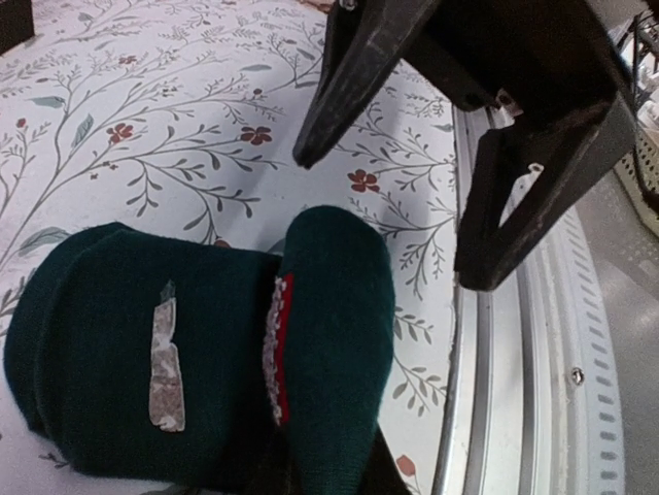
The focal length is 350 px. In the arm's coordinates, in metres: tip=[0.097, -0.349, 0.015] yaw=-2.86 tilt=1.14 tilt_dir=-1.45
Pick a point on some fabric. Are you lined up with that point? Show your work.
Fabric: pixel (88, 348)
Spot straight below the gripper: (327, 420)
Gap right in the picture ≈ -0.072 m
Gap up in the picture ≈ 0.010 m
Picture right, in the arm's axes = (cos(yaw), sin(yaw)) = (cos(-2.86), sin(-2.86)) = (-0.961, -0.278)
Picture up, in the arm's axes = (-sin(yaw), cos(yaw)) = (0.278, -0.961)
Move = gap right × picture right + gap up × picture up = -0.072 × (-0.961, -0.278) + 0.010 × (0.278, -0.961) = (0.072, 0.010) m
Target = tip + move = (0.097, -0.349) + (0.072, 0.010) = (0.169, -0.339) m
Length of the move = √(0.072² + 0.010²) = 0.073 m
Lined up (within 0.02 m)? 0.073 ≥ 0.02, so no
